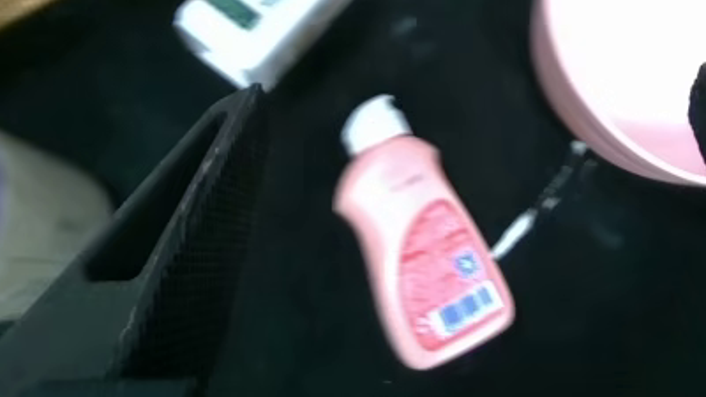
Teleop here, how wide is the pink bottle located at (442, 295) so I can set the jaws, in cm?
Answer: around 4.6 cm
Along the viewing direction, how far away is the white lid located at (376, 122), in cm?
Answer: around 25.8 cm
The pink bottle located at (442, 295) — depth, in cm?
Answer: around 23.4 cm
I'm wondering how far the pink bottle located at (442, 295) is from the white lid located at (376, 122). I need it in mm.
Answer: around 80 mm
